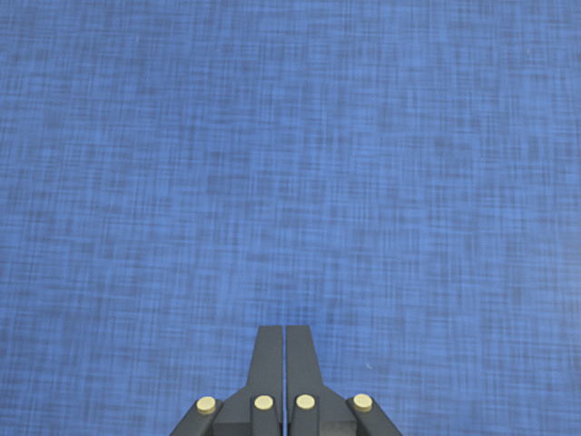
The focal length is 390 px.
Identify the one closer to the camera: the spot at (467, 354) or the spot at (47, 66).
Answer: The spot at (467, 354)
Range to the spot at (549, 238) in centimeters?
Answer: 20.2 centimeters
Judging from the image, how far is the spot at (145, 293) from the spot at (467, 354) in centimeters?
Answer: 16.8 centimeters
Compute the depth of the spot at (313, 335) in camera coordinates. I need it in centimeters.
Answer: 19.8 centimeters
How far away from the viewer does the spot at (145, 293) sit in centimeters?
Answer: 20.4 centimeters
From this vantage point, how far off is the spot at (429, 402) in centimeters?
Answer: 19.1 centimeters
Taking 10 centimeters as the threshold, is the spot at (161, 303) beyond it from the camera? Reply YES or NO.
Answer: YES
